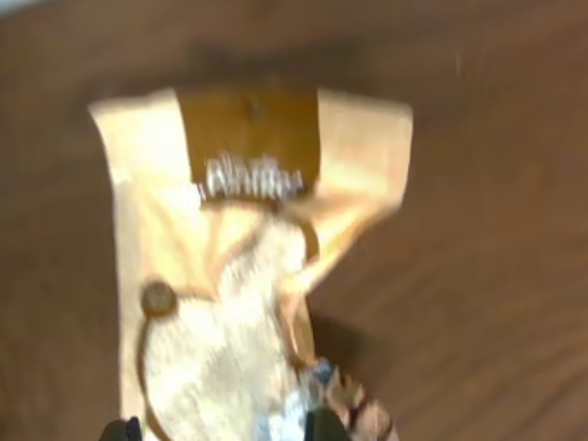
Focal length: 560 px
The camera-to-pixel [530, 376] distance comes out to 29.6cm.
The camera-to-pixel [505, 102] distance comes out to 32.4cm.
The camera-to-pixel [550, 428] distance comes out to 29.1cm.
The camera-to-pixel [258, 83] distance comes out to 32.5cm.
